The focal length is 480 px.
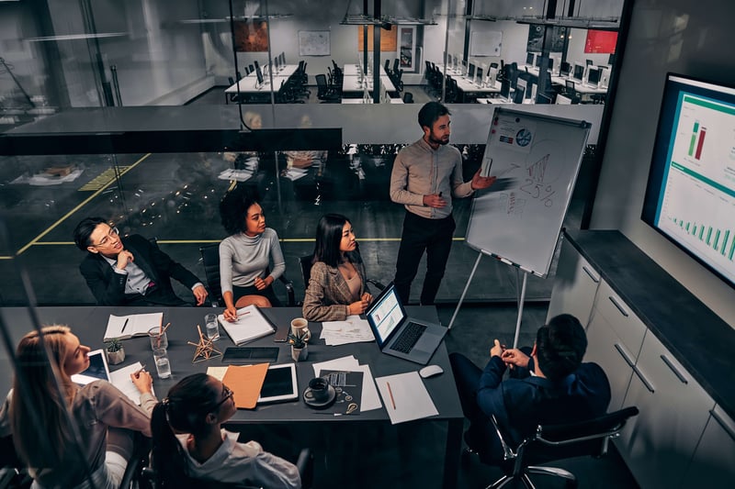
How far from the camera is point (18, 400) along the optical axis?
0.60 m

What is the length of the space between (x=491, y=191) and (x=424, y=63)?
2190mm

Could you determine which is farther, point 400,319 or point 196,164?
point 196,164

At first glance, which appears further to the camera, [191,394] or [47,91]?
[47,91]

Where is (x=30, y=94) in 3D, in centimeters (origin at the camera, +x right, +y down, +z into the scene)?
(-326, -146, 467)

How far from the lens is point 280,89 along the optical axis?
448 cm

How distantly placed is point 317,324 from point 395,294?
20.1 inches

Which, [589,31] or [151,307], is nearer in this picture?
[151,307]

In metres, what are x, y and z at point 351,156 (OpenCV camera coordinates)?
(-0.17, -0.93, 5.11)

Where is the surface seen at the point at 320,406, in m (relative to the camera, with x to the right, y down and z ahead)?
(-0.23, 0.80, 2.38)

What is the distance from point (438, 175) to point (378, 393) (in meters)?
1.94

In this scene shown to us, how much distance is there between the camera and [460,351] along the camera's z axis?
3984mm

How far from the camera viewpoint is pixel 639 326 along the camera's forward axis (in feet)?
9.16

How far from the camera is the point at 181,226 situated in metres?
5.53

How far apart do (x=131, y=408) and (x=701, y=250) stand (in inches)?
121

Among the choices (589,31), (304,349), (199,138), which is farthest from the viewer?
(589,31)

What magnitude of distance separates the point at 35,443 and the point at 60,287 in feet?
16.6

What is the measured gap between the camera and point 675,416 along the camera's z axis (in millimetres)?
2488

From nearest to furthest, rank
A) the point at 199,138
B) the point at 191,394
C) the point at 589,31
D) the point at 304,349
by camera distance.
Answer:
the point at 191,394 < the point at 304,349 < the point at 199,138 < the point at 589,31

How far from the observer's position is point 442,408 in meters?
2.38

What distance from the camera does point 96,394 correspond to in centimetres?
208

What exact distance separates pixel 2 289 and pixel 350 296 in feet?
8.69

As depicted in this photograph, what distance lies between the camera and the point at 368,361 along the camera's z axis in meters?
2.69
